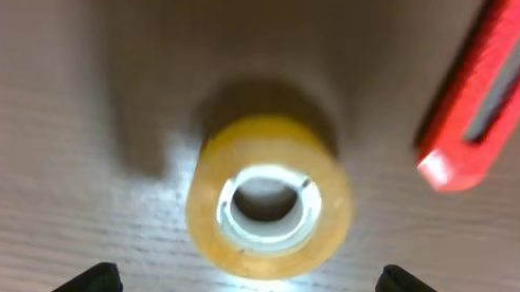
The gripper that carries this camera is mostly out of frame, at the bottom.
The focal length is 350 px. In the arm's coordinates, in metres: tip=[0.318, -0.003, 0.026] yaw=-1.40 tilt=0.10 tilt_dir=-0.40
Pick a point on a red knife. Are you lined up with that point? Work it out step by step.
Red knife: pixel (498, 76)
Where the gripper would land: (239, 234)
Offset right in the picture ≈ 0.085 m
Offset up in the picture ≈ 0.052 m
Picture right, in the arm's axes = (cos(yaw), sin(yaw)) = (cos(-1.40), sin(-1.40)) = (0.170, -0.985)
Picture up, in the arm's axes = (-sin(yaw), cos(yaw)) = (0.985, 0.170)
Move = offset right × picture right + offset up × picture up = 0.085 × (0.170, -0.985) + 0.052 × (0.985, 0.170) = (0.066, -0.075) m
Goal = tip + move = (0.318, -0.003) + (0.066, -0.075) = (0.384, -0.078) m
Length of the move = √(0.066² + (-0.075)²) = 0.100 m
Lined up (within 0.02 m)? 0.100 ≥ 0.02, so no
